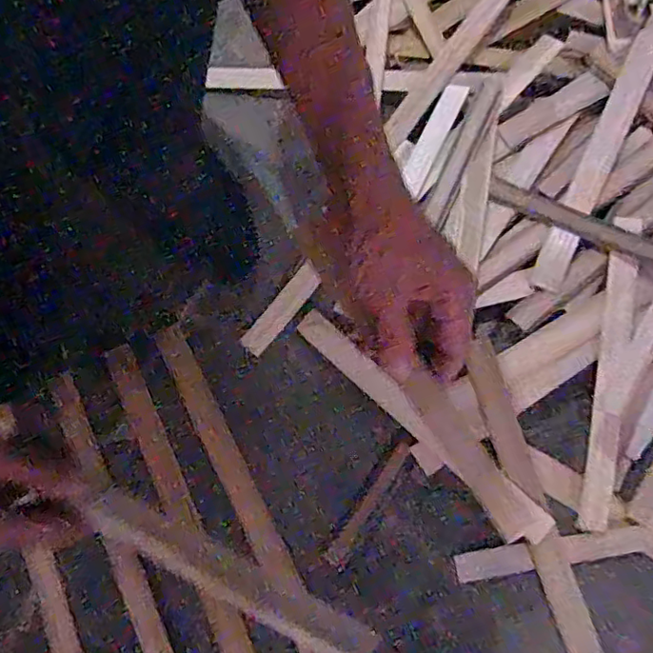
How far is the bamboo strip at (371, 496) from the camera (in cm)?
42.6
